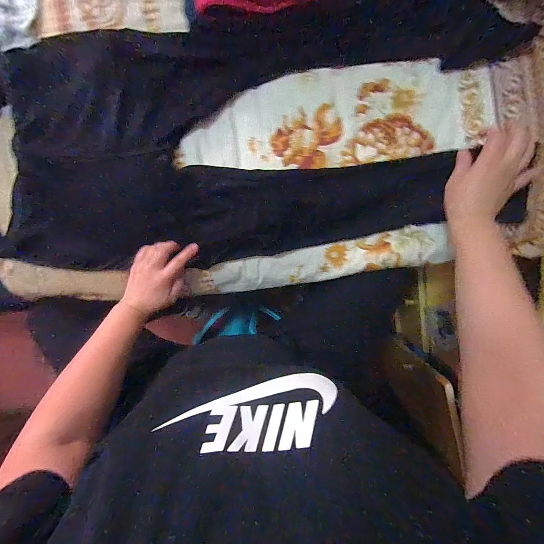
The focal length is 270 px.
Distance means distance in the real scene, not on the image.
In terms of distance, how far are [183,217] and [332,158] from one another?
264 millimetres

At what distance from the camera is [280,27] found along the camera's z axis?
1.286ft

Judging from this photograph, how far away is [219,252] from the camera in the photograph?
0.469 metres

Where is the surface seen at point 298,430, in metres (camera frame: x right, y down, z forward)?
(0.021, 0.128, 0.225)

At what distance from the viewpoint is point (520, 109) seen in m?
0.403

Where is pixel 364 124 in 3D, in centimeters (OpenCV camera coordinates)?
(14.2, -23.1, 42.1)

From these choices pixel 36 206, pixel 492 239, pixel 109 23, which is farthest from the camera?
pixel 36 206

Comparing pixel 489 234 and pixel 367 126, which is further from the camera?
pixel 367 126

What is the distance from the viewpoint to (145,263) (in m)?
0.419

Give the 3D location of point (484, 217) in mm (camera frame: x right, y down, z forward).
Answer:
(268, -70, 355)

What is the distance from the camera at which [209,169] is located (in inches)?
17.37

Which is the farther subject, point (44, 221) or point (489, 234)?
point (44, 221)

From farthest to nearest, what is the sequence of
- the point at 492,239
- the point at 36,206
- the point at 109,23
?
the point at 36,206 → the point at 109,23 → the point at 492,239

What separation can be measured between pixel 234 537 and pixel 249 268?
353 mm

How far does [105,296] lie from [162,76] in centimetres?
40.8

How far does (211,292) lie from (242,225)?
0.479 ft

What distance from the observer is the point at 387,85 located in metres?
0.415

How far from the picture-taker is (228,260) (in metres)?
0.474

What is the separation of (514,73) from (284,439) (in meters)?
0.571

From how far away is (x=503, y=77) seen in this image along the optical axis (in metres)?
0.403

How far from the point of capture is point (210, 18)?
376mm

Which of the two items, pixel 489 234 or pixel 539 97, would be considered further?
pixel 539 97

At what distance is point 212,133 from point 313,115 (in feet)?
0.544
